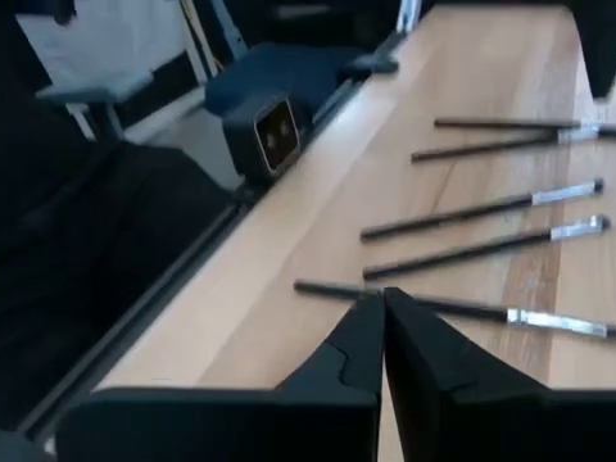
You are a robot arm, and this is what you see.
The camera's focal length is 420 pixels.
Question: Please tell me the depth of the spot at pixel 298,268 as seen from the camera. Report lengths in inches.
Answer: 9.1 inches

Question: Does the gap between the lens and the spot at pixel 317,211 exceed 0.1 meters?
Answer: Yes

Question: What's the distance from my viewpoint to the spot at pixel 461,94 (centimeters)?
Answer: 35.6 centimeters

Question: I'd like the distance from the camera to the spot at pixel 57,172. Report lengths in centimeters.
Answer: 44.6 centimeters

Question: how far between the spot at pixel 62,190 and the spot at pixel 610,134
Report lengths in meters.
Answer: 0.493 meters

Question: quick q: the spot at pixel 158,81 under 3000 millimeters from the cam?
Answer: Yes

